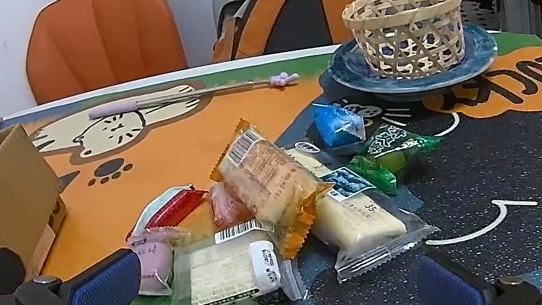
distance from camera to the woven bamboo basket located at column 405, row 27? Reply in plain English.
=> Seen from the camera, the woven bamboo basket located at column 405, row 27 lies at a depth of 13 inches.
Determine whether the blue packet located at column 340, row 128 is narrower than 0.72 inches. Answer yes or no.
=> no
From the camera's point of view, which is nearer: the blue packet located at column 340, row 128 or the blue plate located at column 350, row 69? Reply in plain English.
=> Between the blue packet located at column 340, row 128 and the blue plate located at column 350, row 69, the one that comes first in depth is the blue packet.
